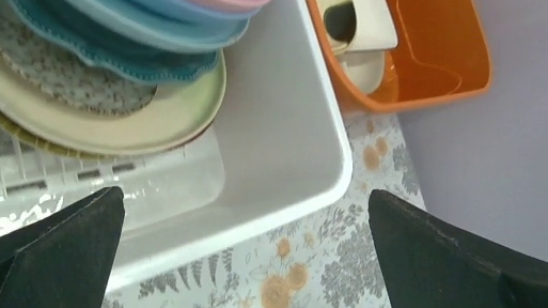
Input: how much further does the gripper need to advance to be level with the speckled plate at (94, 90)
Output: The approach depth from the fingertips to the speckled plate at (94, 90) is about 14.5 cm.
Input: For the next grasp on the blue plate at (42, 11), shift left or shift right?
Output: With respect to the fingers, the blue plate at (42, 11) is located on the left.
Input: Say whether the arm needs to shift left or right to align with the speckled plate at (94, 90).
Output: With the gripper as reference, the speckled plate at (94, 90) sits to the left.
Input: How far to the left or right of where the gripper is pointing is the cream plate at (179, 111)?
Output: The lateral move that lines the hand up with the cream plate at (179, 111) is 5.6 cm to the left.
Input: By how much should the gripper move forward to bring its tips level with the blue plate at (42, 11)?
Output: Along the gripper's pointing direction, the blue plate at (42, 11) lies ahead of the fingertips by 15.1 cm.
Input: How far is the cream plate at (179, 111) in front of your fingers, counting only the gripper's forward direction?
Output: The approach depth from the fingertips to the cream plate at (179, 111) is about 15.9 cm.
